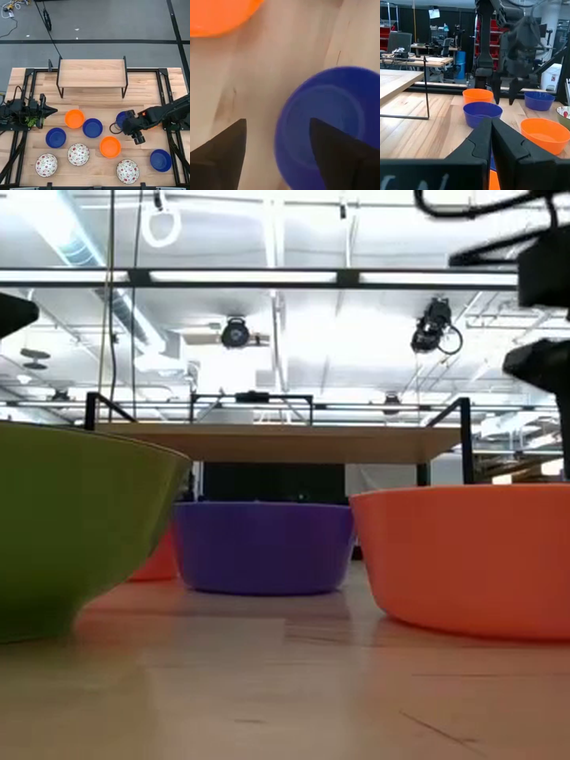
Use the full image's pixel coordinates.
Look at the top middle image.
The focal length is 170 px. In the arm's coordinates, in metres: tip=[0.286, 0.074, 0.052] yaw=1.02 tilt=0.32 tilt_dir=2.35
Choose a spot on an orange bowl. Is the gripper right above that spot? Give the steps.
Orange bowl: at (194, 14)
Spot straight below the gripper: (269, 112)
Error right in the picture ~ -0.072 m
Error up in the picture ~ 0.090 m
Picture right, in the arm's axes = (cos(yaw), sin(yaw)) = (cos(1.02), sin(1.02)) = (0.523, 0.852)
Picture up, in the arm's axes = (-sin(yaw), cos(yaw)) = (-0.852, 0.523)
Move = error right * picture right + error up * picture up = -0.072 * (0.523, 0.852) + 0.090 * (-0.852, 0.523) = (-0.114, -0.014) m
Target = tip + move = (0.286, 0.074) + (-0.114, -0.014) = (0.172, 0.060) m
Length of the move = sqrt((-0.114)**2 + (-0.014)**2) = 0.115 m
Lined up (within 0.02 m)? 0.115 >= 0.02, so no
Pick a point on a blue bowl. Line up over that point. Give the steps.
Blue bowl: at (344, 124)
Spot straight below the gripper: (269, 112)
Error right in the picture ~ 0.072 m
Error up in the picture ~ -0.011 m
Picture right, in the arm's axes = (cos(yaw), sin(yaw)) = (cos(1.02), sin(1.02)) = (0.523, 0.852)
Picture up, in the arm's axes = (-sin(yaw), cos(yaw)) = (-0.852, 0.523)
Move = error right * picture right + error up * picture up = 0.072 * (0.523, 0.852) + (-0.011) * (-0.852, 0.523) = (0.047, 0.056) m
Target = tip + move = (0.286, 0.074) + (0.047, 0.056) = (0.333, 0.130) m
Length of the move = sqrt(0.047**2 + 0.056**2) = 0.073 m
Already lined up (within 0.02 m)? 0.073 >= 0.02, so no
